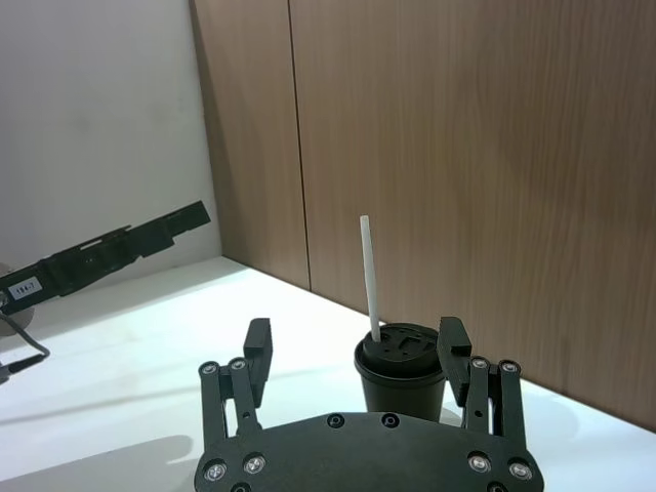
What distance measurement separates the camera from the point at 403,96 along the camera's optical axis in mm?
498

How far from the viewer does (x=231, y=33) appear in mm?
771

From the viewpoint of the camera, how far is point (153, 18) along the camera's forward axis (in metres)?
0.851

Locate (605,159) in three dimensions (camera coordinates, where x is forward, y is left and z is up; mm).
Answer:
(349, -242, 76)

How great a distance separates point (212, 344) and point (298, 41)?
494 millimetres

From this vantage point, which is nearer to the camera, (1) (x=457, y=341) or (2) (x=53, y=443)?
(1) (x=457, y=341)

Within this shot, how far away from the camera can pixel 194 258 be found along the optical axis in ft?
3.384

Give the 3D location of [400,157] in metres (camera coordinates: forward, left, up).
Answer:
(0.526, -0.095, 0.116)

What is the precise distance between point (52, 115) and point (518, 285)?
877 millimetres

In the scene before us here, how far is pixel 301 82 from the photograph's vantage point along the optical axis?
648 mm

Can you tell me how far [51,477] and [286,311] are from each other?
383 mm

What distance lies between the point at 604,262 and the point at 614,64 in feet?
0.567

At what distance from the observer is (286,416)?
464 mm

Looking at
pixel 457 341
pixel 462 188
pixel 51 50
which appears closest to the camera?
pixel 457 341

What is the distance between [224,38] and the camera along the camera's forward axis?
0.792m

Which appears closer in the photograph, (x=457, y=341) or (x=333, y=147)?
(x=457, y=341)

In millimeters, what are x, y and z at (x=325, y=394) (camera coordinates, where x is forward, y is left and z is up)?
(489, 2, -179)

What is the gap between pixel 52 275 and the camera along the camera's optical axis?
30.9 centimetres

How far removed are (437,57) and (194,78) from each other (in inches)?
26.27

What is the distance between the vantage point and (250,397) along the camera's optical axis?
14.3 centimetres

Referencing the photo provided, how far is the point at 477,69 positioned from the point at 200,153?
72.6 cm

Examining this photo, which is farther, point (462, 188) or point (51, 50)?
point (51, 50)

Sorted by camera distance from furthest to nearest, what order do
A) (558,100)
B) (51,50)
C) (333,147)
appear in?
1. (51,50)
2. (333,147)
3. (558,100)
